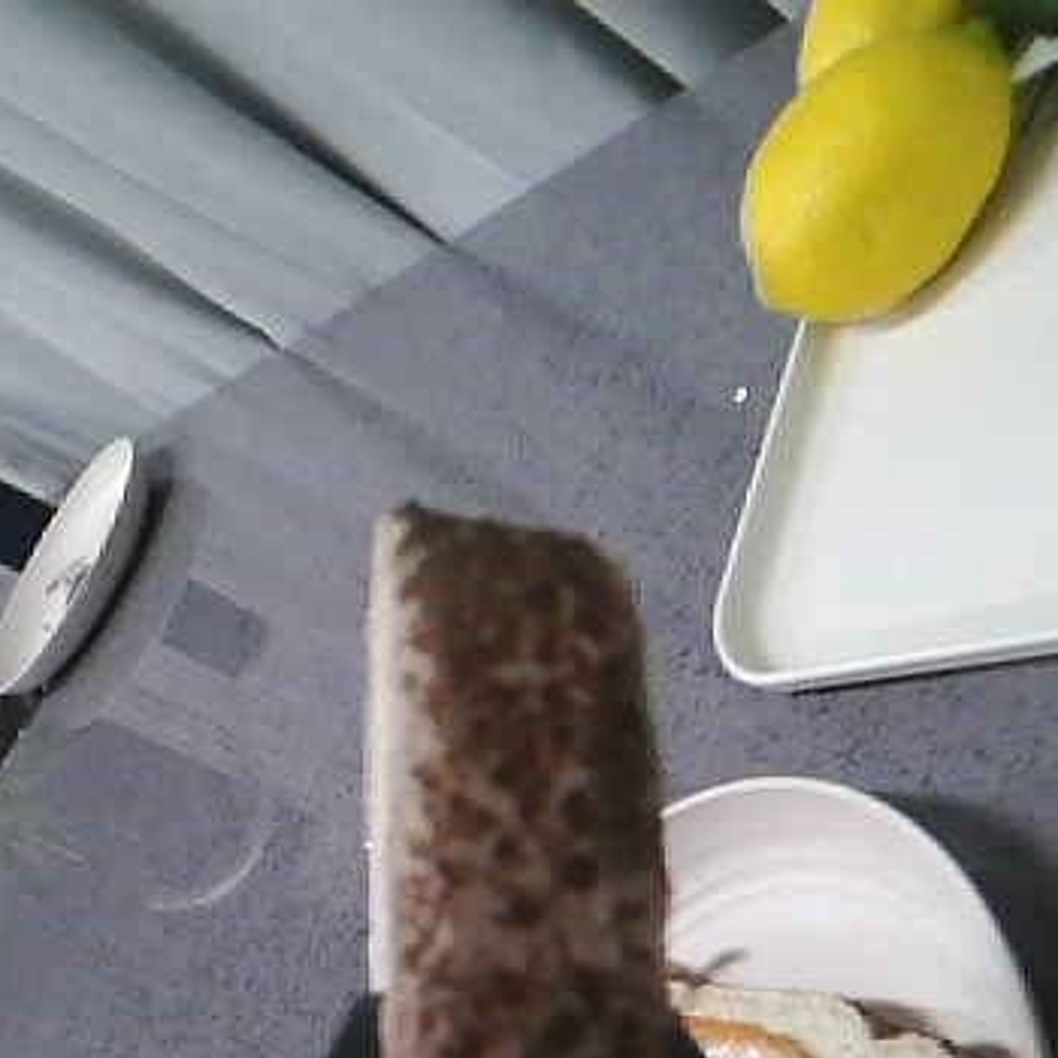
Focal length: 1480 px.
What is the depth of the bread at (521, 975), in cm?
9.3
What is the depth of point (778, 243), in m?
0.428
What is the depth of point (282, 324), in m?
0.986
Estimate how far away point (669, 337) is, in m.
0.570
